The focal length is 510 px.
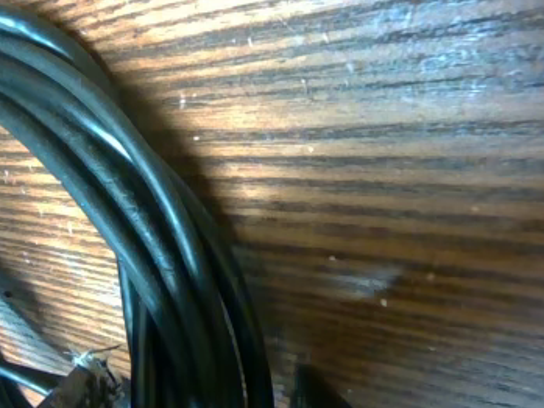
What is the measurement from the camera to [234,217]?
88 millimetres

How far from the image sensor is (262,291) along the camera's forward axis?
92 mm

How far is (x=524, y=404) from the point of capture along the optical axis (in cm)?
7.8

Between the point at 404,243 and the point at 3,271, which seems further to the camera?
the point at 3,271

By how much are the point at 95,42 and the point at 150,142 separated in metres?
0.020

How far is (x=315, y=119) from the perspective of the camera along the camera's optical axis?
0.074 metres

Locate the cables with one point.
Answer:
[120, 179]

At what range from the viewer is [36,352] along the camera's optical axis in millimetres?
144

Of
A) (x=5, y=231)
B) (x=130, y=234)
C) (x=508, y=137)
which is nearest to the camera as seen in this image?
(x=508, y=137)

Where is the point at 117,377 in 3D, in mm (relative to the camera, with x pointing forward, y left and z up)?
(127, 40, -45)

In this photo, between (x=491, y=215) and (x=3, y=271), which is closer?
(x=491, y=215)

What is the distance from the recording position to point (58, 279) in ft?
0.402

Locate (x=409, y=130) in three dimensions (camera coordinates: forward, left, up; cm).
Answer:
(6.9, -1.8, 1.0)

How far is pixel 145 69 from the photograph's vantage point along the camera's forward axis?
0.084m

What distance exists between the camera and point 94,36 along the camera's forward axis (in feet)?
0.282

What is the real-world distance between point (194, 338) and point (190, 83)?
43mm

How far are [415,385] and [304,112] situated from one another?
4.8cm
